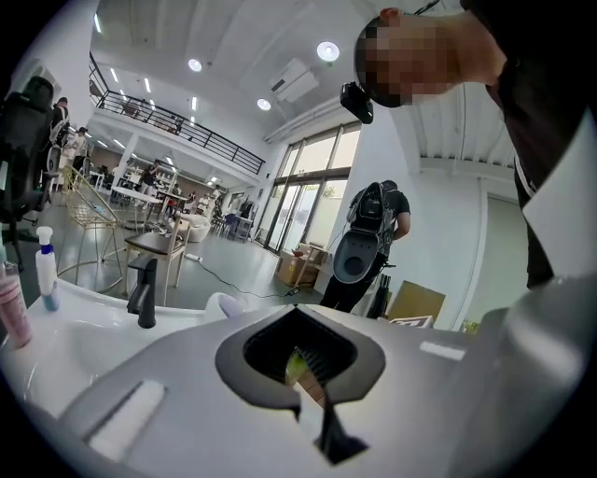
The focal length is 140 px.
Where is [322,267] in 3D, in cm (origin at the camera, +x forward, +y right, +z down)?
(227.5, 47.9, 54.1)

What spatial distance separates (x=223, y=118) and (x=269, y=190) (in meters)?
3.820

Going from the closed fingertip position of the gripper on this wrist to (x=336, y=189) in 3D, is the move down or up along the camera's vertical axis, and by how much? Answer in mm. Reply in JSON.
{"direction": "up", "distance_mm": 1173}

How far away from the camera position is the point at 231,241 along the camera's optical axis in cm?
388.7

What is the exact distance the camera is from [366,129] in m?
2.563

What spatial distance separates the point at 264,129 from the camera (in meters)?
5.410

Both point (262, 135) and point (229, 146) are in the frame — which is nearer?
point (229, 146)

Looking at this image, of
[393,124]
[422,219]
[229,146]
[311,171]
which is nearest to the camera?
[422,219]

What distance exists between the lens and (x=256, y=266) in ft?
8.350

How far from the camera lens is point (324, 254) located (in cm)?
233.9

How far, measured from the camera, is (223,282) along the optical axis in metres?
1.487

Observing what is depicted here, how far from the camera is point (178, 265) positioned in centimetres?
99.7

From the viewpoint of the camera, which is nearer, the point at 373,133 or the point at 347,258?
the point at 347,258

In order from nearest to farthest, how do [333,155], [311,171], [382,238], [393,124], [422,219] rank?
1. [382,238]
2. [422,219]
3. [393,124]
4. [333,155]
5. [311,171]

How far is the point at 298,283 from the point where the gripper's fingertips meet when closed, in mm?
2146

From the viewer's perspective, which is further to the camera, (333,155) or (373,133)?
(333,155)

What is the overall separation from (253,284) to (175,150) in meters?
5.694

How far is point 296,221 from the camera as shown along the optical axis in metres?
3.969

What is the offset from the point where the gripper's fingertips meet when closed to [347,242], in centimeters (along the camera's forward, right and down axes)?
(100.1, 43.6, 0.6)

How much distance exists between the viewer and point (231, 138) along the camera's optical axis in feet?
16.252

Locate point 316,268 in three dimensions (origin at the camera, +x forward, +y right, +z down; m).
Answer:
(2.345, 0.397, 0.572)

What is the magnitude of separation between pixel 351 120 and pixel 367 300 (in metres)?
4.593

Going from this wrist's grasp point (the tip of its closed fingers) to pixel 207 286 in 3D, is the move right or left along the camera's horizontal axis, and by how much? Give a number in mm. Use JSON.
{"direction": "left", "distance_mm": 888}

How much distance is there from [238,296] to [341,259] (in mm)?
1082

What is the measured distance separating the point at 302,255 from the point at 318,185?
2.255 m

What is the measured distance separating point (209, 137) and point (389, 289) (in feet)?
22.999

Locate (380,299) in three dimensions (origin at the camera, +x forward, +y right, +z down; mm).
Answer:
(1689, 1215, 902)
